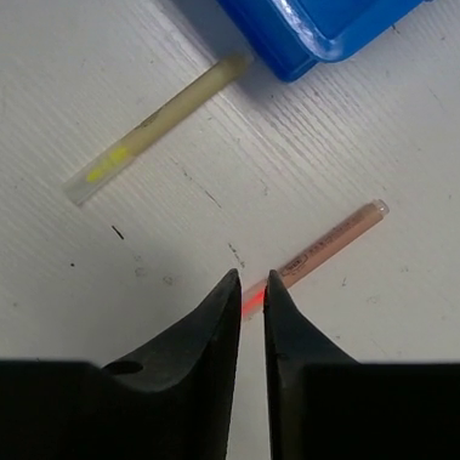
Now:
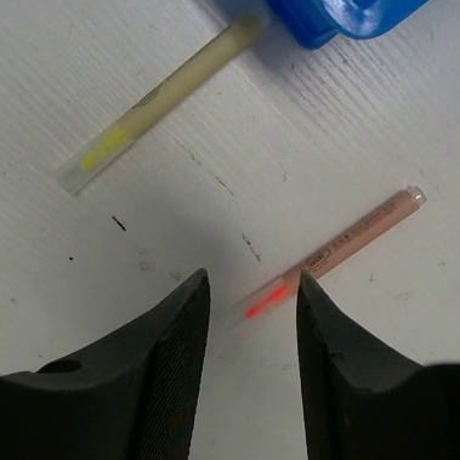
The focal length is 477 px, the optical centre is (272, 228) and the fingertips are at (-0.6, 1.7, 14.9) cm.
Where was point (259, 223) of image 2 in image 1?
[243, 233]
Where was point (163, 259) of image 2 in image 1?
[156, 265]
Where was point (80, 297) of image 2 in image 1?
[79, 302]
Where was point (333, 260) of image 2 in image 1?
[310, 265]
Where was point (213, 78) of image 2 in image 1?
[204, 105]
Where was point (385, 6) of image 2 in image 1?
[346, 38]
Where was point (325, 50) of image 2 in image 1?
[299, 83]
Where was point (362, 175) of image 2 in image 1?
[333, 190]
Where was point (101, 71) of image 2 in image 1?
[107, 98]
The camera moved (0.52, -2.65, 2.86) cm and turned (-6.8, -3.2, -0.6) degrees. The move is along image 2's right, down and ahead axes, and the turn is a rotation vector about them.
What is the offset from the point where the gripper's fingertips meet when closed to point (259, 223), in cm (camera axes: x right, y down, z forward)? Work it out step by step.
In image 1: (243, 233)
Lens distortion: small
Without the rotation = (243, 233) rotated by (6.8, 3.2, 0.6) degrees = (270, 176)
Parallax in y = 176 - 223 = -47 px
Pixels from centre = 176 - 228 = -52 px
Depth = (focal length * move down - pixels from centre * move ahead) / parallax = (477 * (-2.65) - (-52) * 2.86) / (-47) = (-1264.05 - (-148.72)) / (-47) = -1115.33 / (-47) = 23.7 cm
Right of the camera = (x - centre x) * depth / focal length = (259 - 272) * 23.7 / 477 = -0.6 cm
Down from the camera = (y - centre y) * depth / focal length = (223 - 228) * 23.7 / 477 = -0.2 cm
Offset = (right, down, depth) - fingertips = (-0.6, -0.2, 23.7) - (-0.6, 1.7, 14.9) = (0.0, -1.9, 8.8) cm
Between the fingers? no
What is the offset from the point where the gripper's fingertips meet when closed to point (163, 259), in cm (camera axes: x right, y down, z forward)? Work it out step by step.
In image 1: (156, 265)
Lens distortion: small
Without the rotation = (156, 265) rotated by (6.8, 3.2, 0.6) degrees = (184, 207)
Parallax in y = 207 - 259 = -52 px
Pixels from centre = 207 - 228 = -21 px
Depth = (focal length * move down - pixels from centre * move ahead) / parallax = (477 * (-2.65) - (-21) * 2.86) / (-52) = (-1264.05 - (-60.06)) / (-52) = -1203.99 / (-52) = 23.2 cm
Right of the camera = (x - centre x) * depth / focal length = (163 - 272) * 23.2 / 477 = -5.3 cm
Down from the camera = (y - centre y) * depth / focal length = (259 - 228) * 23.2 / 477 = 1.5 cm
Offset = (right, down, depth) - fingertips = (-5.3, 1.5, 23.2) - (-0.6, 1.7, 14.9) = (-4.7, -0.2, 8.3) cm
Between the fingers? no
